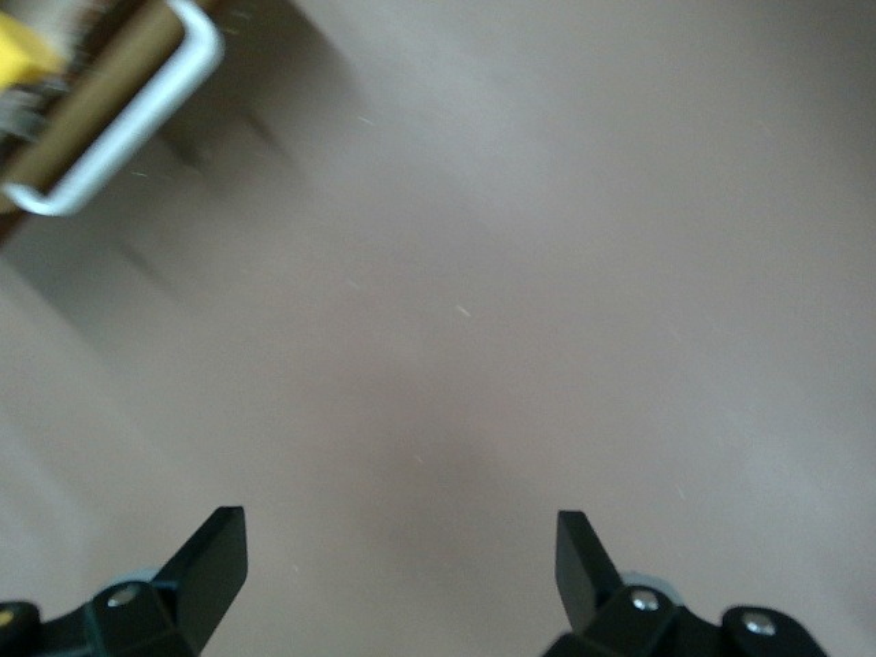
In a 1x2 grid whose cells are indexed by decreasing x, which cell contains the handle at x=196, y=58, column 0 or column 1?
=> Column 1.
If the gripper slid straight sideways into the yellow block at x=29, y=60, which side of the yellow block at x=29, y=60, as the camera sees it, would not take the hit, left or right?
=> Left.
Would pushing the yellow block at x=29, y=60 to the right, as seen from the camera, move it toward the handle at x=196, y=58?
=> Yes.
